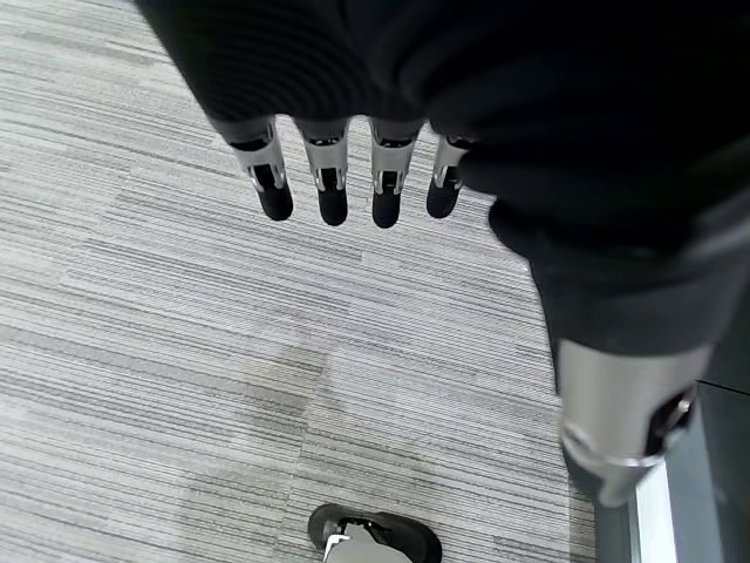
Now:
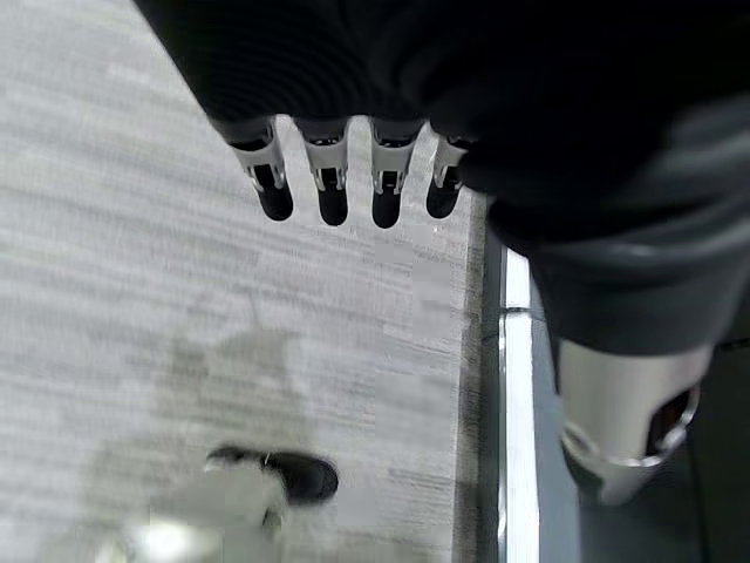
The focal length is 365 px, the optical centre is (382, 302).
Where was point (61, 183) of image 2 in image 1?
[178, 250]
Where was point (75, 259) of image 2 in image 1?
[191, 319]
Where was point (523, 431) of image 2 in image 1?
[654, 503]
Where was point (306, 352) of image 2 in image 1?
[396, 404]
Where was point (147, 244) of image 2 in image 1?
[251, 302]
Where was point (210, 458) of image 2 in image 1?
[313, 516]
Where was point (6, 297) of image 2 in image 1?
[134, 356]
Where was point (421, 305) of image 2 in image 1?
[512, 353]
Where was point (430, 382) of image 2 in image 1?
[530, 438]
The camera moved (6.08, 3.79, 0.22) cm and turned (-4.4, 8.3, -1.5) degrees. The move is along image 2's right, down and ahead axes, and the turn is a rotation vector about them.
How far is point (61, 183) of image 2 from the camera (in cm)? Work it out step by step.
In image 1: (178, 250)
Lens distortion: small
Corrected for the turn = (178, 250) rotated by (4.4, -8.3, 1.5) degrees = (100, 207)
Shift in x = 100 − 61 = 39 px
Pixels from centre = 100 − 382 = -282 px
Depth = (focal length × move right − pixels from centre × move ahead) ÷ shift = (365 × 6.08 − (-282) × 0.22) ÷ 39 = (2219.2 − (-62.04)) ÷ 39 = 2281.24 ÷ 39 = 58.5 cm
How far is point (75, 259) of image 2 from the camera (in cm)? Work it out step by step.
In image 1: (191, 319)
Lens distortion: small
Corrected for the turn = (191, 319) rotated by (4.4, -8.3, 1.5) degrees = (118, 285)
Shift in x = 118 − 75 = 43 px
Pixels from centre = 118 − 382 = -264 px
Depth = (focal length × move right − pixels from centre × move ahead) ÷ shift = (365 × 6.08 − (-264) × 0.22) ÷ 43 = (2219.2 − (-58.08)) ÷ 43 = 2277.28 ÷ 43 = 53.0 cm
